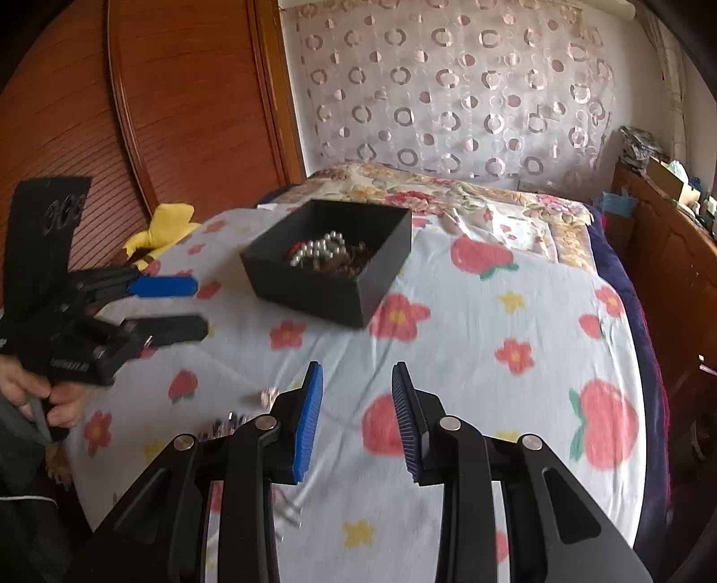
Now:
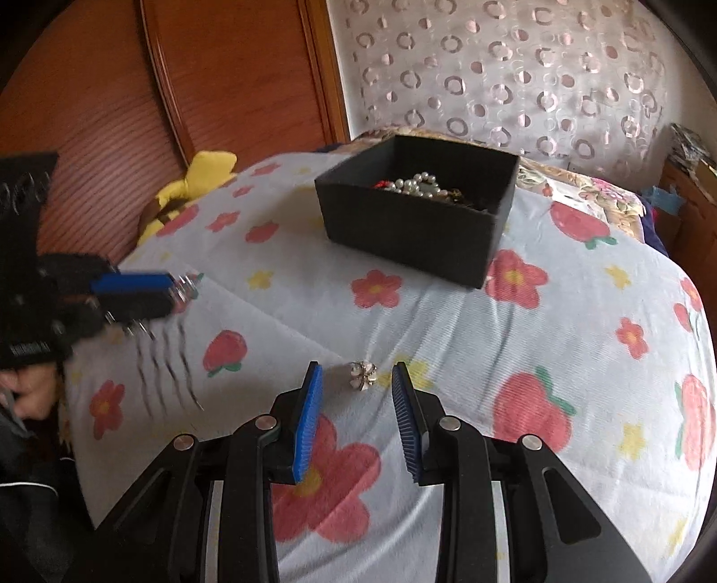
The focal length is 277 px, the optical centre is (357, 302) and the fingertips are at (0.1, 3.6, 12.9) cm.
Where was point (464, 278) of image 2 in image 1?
[351, 322]
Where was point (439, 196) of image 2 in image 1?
[338, 256]
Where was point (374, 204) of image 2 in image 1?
[280, 274]
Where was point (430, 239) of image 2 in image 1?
[319, 296]
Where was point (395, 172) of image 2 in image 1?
[310, 233]
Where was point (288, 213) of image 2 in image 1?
[229, 273]
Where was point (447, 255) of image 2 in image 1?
[333, 309]
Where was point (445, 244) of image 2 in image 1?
[329, 299]
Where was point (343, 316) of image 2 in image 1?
[262, 356]
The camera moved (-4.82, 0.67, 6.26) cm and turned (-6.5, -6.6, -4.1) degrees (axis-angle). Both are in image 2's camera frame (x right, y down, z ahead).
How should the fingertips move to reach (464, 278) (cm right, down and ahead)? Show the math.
Same point in image 1: (351, 322)
Lens distortion: too large to triangulate
Depth by eye ≈ 16.8 cm
Right of the camera ≈ 6.9 cm
Down from the camera ≈ -1.5 cm
Offset = (right, down, depth) − fingertips = (6.9, -1.5, 16.8) − (0.1, 3.6, 12.9) = (6.8, -5.1, 3.9) cm
Between the fingers? no
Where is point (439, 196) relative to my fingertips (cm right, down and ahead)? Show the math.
Same point in image 1: (338, 256)
Lens distortion: too large to triangulate
Depth by eye ≈ 20.6 cm
Right of the camera ≈ 6.7 cm
Down from the camera ≈ -8.6 cm
Offset = (right, down, depth) − fingertips = (6.7, -8.6, 20.6) − (0.1, 3.6, 12.9) = (6.6, -12.2, 7.7) cm
Between the fingers? no
